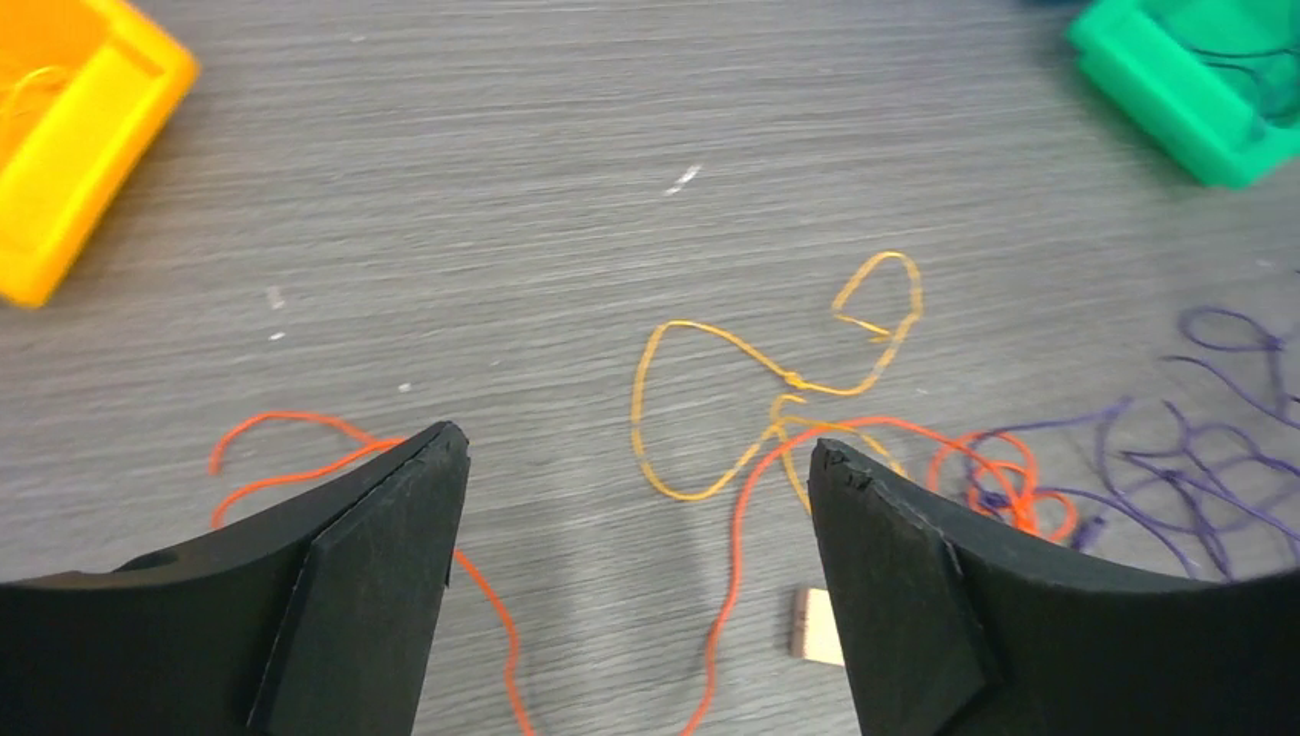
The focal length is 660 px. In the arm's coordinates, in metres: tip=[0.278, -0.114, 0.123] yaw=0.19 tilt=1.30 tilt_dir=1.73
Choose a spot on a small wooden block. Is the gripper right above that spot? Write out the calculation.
Small wooden block: at (814, 640)
Spot straight below the gripper: (604, 539)
Gap right in the image ≈ 0.074 m
Gap up in the image ≈ -0.037 m
Image right, in the arm's axes = (cos(yaw), sin(yaw)) = (cos(0.19), sin(0.19)) = (0.982, 0.189)
Image up, in the arm's axes = (-sin(yaw), cos(yaw)) = (-0.189, 0.982)
Move = gap right · image right + gap up · image up = 0.074 · (0.982, 0.189) + (-0.037) · (-0.189, 0.982) = (0.080, -0.022) m
Goal = tip + move = (0.278, -0.114) + (0.080, -0.022) = (0.358, -0.136) m
Length of the move = √(0.080² + (-0.022)²) = 0.083 m
Lined up (within 0.02 m)? 0.083 ≥ 0.02, so no
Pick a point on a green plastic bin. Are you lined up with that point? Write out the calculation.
Green plastic bin: at (1193, 60)
Spot straight below the gripper: (604, 539)
Gap right in the image ≈ 0.287 m
Gap up in the image ≈ 0.231 m
Image right, in the arm's axes = (cos(yaw), sin(yaw)) = (cos(0.19), sin(0.19)) = (0.982, 0.189)
Image up, in the arm's axes = (-sin(yaw), cos(yaw)) = (-0.189, 0.982)
Move = gap right · image right + gap up · image up = 0.287 · (0.982, 0.189) + 0.231 · (-0.189, 0.982) = (0.238, 0.281) m
Goal = tip + move = (0.278, -0.114) + (0.238, 0.281) = (0.516, 0.167) m
Length of the move = √(0.238² + 0.281²) = 0.368 m
Lined up (within 0.02 m)? 0.368 ≥ 0.02, so no
